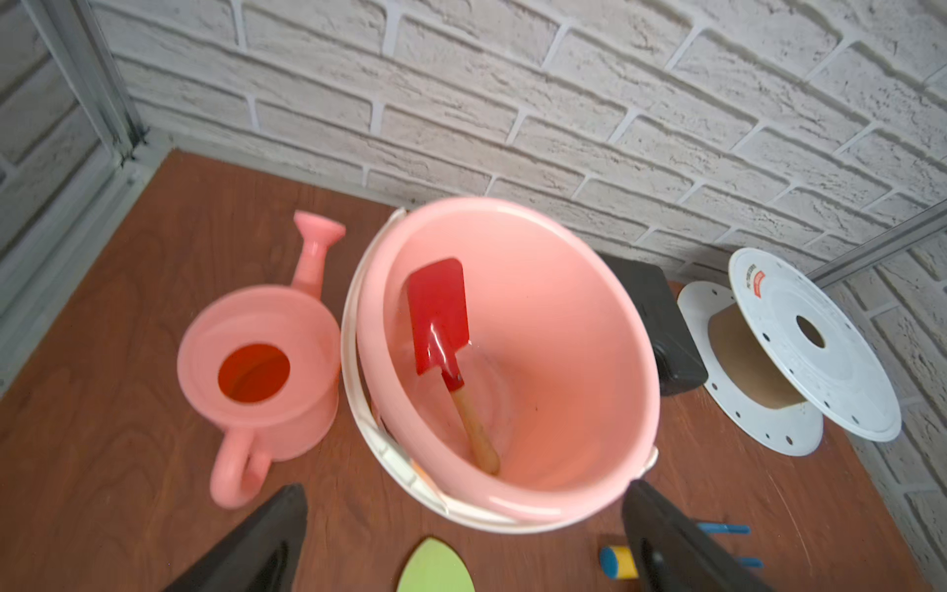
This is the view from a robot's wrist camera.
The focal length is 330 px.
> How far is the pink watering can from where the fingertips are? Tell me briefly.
It's 20.0 centimetres.
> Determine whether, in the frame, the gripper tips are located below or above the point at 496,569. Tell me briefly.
The gripper tips appear above the point at 496,569 in the frame.
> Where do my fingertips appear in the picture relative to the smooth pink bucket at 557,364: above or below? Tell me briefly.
In the picture, the fingertips are below the smooth pink bucket at 557,364.
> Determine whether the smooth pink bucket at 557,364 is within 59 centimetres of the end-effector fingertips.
Yes
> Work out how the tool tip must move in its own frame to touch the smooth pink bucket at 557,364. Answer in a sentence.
It's 8.9 centimetres right, 10.8 centimetres down and 20.3 centimetres forward in the gripper's frame.
